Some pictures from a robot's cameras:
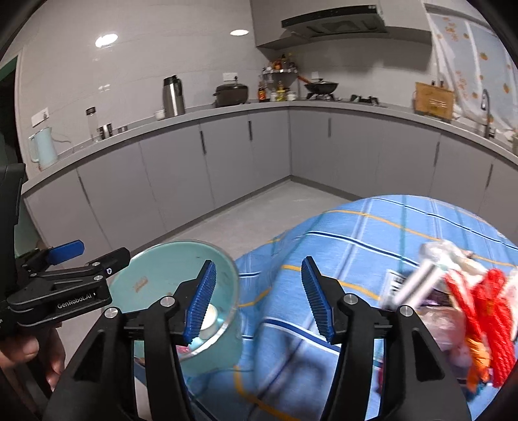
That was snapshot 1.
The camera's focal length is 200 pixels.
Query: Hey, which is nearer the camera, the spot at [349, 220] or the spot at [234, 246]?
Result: spot at [349, 220]
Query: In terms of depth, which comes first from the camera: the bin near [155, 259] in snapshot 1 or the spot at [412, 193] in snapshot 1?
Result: bin near [155, 259] in snapshot 1
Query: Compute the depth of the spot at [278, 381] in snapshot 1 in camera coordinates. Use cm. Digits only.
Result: 12.0
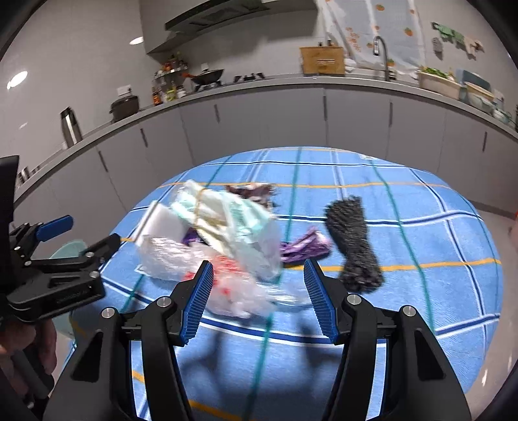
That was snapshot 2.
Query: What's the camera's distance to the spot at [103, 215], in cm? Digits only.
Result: 110.0
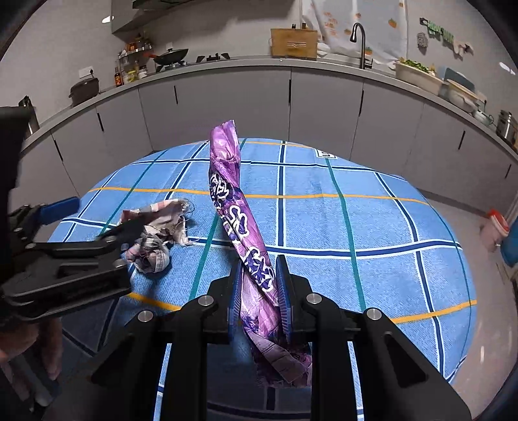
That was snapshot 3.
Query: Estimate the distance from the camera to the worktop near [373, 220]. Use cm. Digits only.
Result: 20.9
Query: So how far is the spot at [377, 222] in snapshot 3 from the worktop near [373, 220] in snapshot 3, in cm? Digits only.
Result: 0.7
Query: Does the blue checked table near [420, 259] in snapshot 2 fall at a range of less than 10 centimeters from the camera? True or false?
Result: false
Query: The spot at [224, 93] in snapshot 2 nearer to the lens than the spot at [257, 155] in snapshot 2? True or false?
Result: false
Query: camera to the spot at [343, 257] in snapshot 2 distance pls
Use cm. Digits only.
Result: 20.0
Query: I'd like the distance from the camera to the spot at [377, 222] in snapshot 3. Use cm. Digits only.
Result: 20.4
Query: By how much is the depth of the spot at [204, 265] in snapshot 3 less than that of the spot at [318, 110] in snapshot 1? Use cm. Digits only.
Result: 118.1
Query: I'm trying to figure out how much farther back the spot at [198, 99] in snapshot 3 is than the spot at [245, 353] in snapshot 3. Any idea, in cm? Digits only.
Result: 108.3
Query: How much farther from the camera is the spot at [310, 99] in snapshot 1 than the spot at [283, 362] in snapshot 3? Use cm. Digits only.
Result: 141.3
